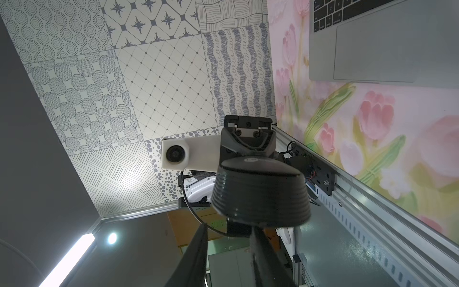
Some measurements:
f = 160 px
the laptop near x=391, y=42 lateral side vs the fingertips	right
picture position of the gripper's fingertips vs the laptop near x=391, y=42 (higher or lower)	lower
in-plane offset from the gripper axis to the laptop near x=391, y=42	right by 21.4 cm, up by 10.1 cm
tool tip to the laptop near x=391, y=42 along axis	18.1 cm
